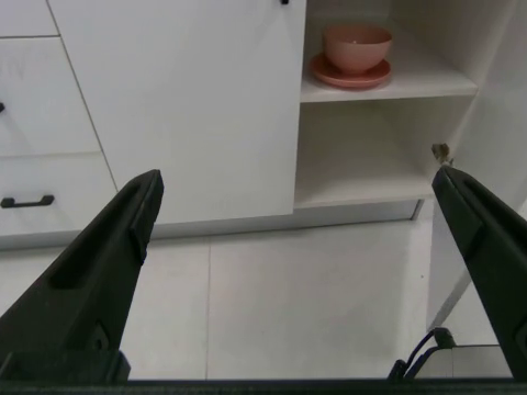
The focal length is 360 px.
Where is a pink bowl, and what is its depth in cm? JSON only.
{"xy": [350, 53], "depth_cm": 69.8}
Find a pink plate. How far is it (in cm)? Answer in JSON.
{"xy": [360, 81], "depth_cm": 70.5}
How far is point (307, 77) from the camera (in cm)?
74.4
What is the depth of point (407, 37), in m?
0.92
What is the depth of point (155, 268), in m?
0.88
